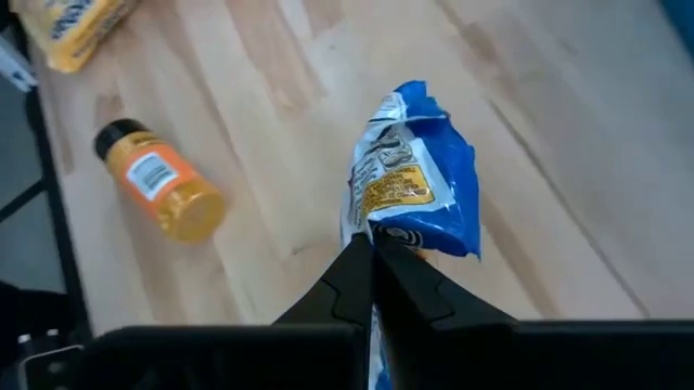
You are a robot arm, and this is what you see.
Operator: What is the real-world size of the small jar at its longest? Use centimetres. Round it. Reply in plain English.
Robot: It's about 12 centimetres long.
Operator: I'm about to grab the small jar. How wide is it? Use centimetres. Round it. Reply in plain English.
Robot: Roughly 4 centimetres.
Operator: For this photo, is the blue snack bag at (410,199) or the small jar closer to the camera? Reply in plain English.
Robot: Looks like the blue snack bag.
